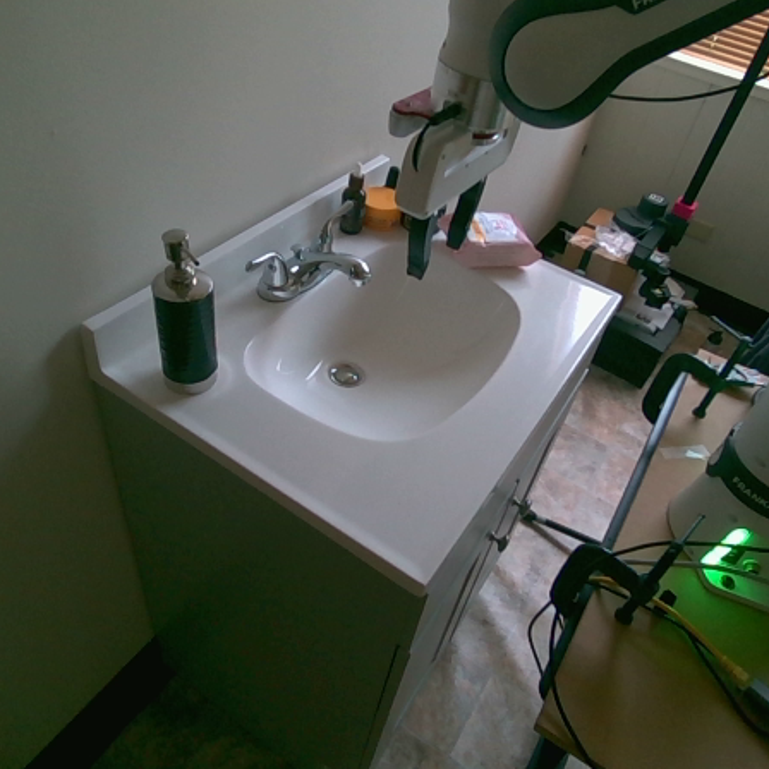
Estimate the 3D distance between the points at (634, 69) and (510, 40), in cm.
9.1
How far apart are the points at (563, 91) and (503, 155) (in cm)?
25.7
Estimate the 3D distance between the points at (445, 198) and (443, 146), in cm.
6.5
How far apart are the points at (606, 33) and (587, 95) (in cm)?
4.2
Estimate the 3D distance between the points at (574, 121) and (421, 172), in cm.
15.3
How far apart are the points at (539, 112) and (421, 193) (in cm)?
14.7
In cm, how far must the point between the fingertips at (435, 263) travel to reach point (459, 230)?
4.9
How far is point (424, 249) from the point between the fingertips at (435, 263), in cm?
7.3
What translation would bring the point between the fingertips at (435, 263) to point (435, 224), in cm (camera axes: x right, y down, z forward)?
-0.6, -2.9, -8.5
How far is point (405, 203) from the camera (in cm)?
64.1
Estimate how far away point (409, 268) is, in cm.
74.4
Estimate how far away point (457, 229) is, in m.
0.79
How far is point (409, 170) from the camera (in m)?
0.63
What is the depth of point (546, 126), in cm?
52.7
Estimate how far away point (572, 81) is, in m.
0.49
